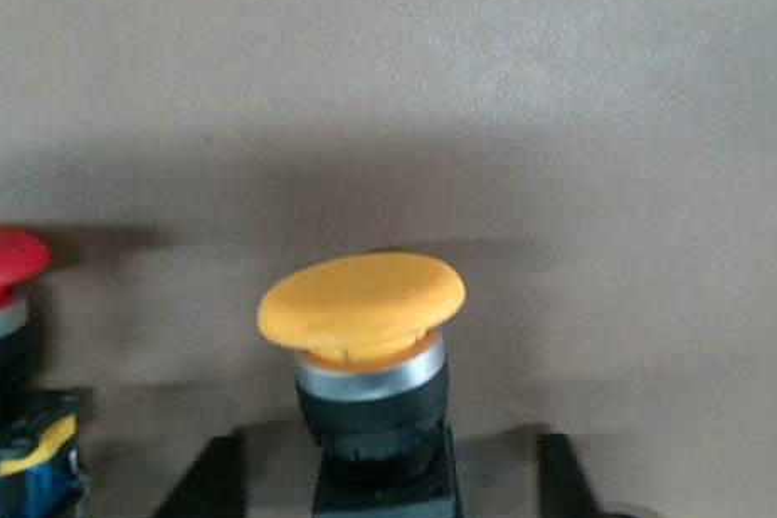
Tell me the horizontal and vertical moves to align the end effector with the yellow cap at pixel <355, 311>. In mm, please. Just the number. Count right and down as positive.
-3, -49
